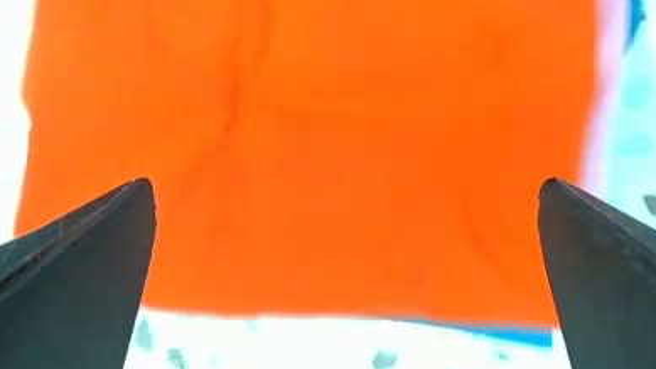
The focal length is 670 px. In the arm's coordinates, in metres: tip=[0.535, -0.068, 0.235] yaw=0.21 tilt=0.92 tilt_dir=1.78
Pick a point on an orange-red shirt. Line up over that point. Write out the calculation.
Orange-red shirt: at (304, 54)
Where the gripper would land: (346, 174)
Gap right in the picture ≈ -0.017 m
Gap up in the picture ≈ 0.046 m
Picture right, in the arm's axes = (cos(yaw), sin(yaw)) = (cos(0.21), sin(0.21)) = (0.978, 0.208)
Picture up, in the arm's axes = (-sin(yaw), cos(yaw)) = (-0.208, 0.978)
Move = gap right × picture right + gap up × picture up = -0.017 × (0.978, 0.208) + 0.046 × (-0.208, 0.978) = (-0.026, 0.041) m
New position = tip + move = (0.535, -0.068) + (-0.026, 0.041) = (0.509, -0.027) m
Length of the move = √((-0.026)² + 0.041²) = 0.049 m
Lined up to begin with (within 0.02 m)? 0.049 ≥ 0.02, so no
